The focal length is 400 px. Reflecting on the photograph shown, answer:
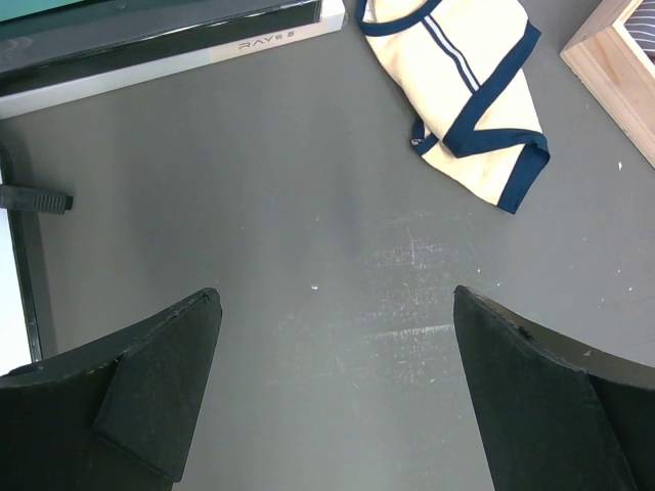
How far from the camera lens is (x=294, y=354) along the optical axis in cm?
28.8

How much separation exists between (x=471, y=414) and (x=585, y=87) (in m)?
0.283

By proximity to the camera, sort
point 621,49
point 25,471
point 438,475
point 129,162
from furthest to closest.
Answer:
point 438,475 > point 621,49 > point 129,162 > point 25,471

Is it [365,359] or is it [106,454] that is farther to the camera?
[365,359]

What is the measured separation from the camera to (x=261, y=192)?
0.907ft

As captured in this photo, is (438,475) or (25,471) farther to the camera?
(438,475)

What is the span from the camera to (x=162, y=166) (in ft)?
0.861

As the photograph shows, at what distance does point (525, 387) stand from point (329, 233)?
206 millimetres

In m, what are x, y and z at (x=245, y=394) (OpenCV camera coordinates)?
(-0.062, 0.105, 0.283)

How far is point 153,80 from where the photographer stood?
25.7cm

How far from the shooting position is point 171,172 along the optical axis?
0.866 feet

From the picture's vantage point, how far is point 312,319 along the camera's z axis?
0.949ft

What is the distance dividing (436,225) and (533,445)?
227mm

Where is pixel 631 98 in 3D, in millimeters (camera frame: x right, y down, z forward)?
(229, -113, 303)

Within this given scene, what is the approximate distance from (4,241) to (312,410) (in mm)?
222

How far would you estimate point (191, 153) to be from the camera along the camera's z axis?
10.46 inches

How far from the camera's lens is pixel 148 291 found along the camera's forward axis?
0.871ft

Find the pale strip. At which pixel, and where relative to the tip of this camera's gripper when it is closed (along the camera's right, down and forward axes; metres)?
[210, 58], offset (-0.081, -0.141, 0.109)
